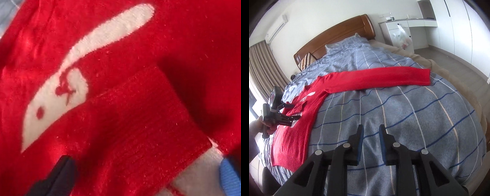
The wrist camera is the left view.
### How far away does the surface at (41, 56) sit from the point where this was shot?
around 185 mm

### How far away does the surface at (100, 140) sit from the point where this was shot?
around 118 mm

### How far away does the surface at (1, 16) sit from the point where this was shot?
around 273 mm

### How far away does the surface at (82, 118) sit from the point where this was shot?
around 128 mm

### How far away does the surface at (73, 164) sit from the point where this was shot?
around 109 mm

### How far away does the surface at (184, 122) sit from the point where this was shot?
around 104 mm

